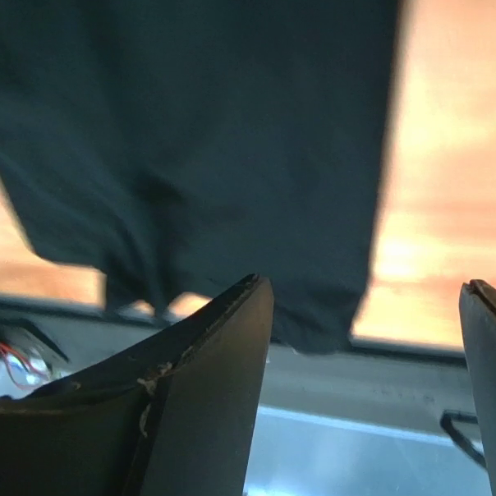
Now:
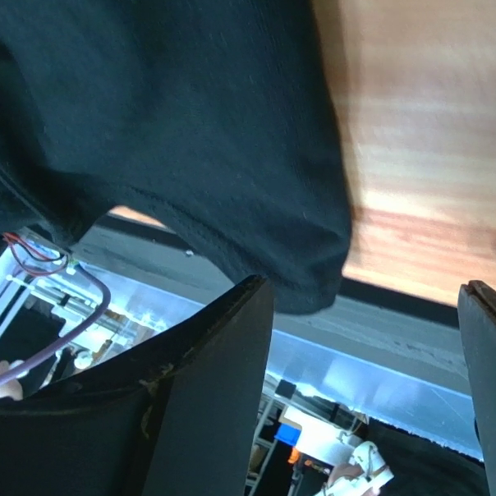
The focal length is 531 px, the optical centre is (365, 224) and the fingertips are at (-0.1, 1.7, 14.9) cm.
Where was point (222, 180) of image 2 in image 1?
[285, 262]
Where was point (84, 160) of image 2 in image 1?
[195, 259]
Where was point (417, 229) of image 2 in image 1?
[405, 285]
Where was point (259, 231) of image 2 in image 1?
[305, 296]
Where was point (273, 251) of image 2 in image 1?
[314, 308]
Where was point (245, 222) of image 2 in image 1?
[295, 292]
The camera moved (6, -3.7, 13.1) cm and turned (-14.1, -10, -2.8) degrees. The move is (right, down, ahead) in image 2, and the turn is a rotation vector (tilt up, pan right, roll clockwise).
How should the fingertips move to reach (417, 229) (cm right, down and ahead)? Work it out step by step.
Match in image 1: (405, 285)
Lens distortion: small
Without the rotation = (405, 285) rotated by (14.1, 10, 2.8) degrees = (501, 158)
Disparity in x = 501 − 417 = 84 px
Pixels from centre = 501 − 365 = 136 px
Depth = (focal length × move right − pixels from centre × move ahead) ÷ disparity = (531 × 6 − 136 × 13.1) ÷ 84 = (3186 − 1781.6) ÷ 84 = 1404.4 ÷ 84 = 16.7 cm
Right of the camera = (x − centre x) × depth ÷ focal length = (417 − 365) × 16.7 ÷ 531 = 1.6 cm
Down from the camera = (y − centre y) × depth ÷ focal length = (229 − 224) × 16.7 ÷ 531 = 0.2 cm
Offset = (right, down, depth) − fingertips = (1.6, 0.2, 16.7) − (-0.1, 1.7, 14.9) = (1.7, -1.5, 1.8) cm
Would the fingertips close on that exact spot? no
